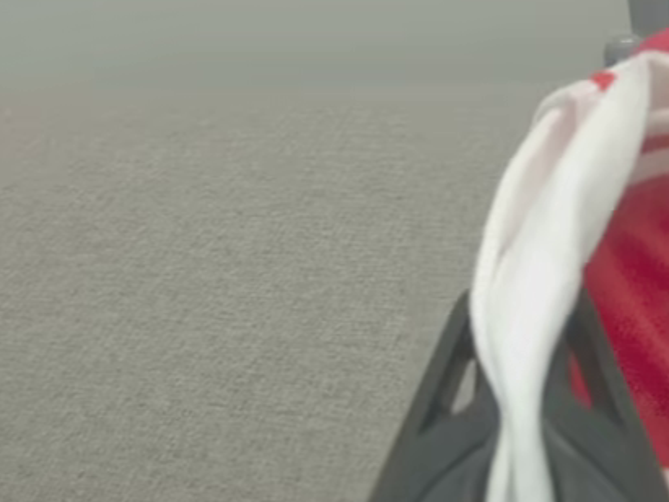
Q1. what depth is the surface at [83, 357] at
A1. 33.7cm.

Q2. Please report the distance between the lens and the surface at [189, 357].
A2. 31.7cm.

Q3. how far the surface at [25, 186] from the surface at [189, 357]
A3. 20.2cm.

Q4. What's the front-to-back distance from the surface at [25, 186] to the surface at [30, 8], relative to the camera?
A4. 43.9cm.

